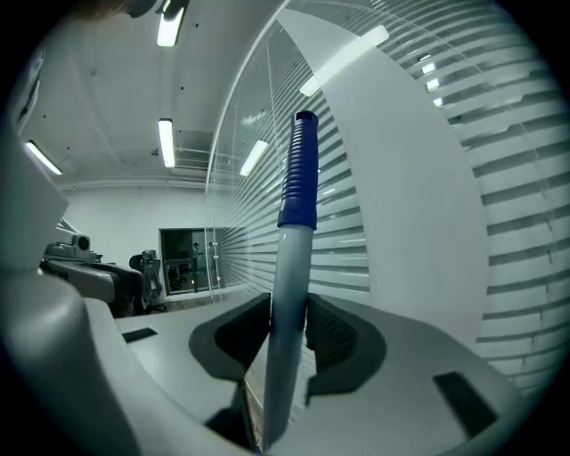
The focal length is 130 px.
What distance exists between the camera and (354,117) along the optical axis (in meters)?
0.11

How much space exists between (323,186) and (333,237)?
0.07 metres

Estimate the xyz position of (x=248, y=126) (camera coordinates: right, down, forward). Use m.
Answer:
(-0.164, -0.418, 0.455)

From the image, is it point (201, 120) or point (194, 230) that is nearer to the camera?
point (201, 120)

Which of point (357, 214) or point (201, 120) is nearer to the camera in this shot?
point (357, 214)

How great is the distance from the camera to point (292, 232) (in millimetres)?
97

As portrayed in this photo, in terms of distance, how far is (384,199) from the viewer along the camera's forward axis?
0.10 meters

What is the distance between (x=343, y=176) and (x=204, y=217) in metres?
4.07

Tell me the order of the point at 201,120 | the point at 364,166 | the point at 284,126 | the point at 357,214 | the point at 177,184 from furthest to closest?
the point at 177,184, the point at 201,120, the point at 284,126, the point at 357,214, the point at 364,166

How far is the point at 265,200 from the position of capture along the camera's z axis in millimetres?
329

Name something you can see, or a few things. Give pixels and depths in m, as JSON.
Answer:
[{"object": "handle", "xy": [287, 295], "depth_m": 0.091}]

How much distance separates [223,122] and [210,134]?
2033 mm

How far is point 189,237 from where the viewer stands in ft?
10.63

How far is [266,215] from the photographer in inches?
12.98

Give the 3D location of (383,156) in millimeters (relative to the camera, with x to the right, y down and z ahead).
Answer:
(86, -67, 98)

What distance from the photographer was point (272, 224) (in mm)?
306

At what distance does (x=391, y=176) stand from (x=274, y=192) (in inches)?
9.19

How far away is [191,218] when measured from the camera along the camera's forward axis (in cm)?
318.6
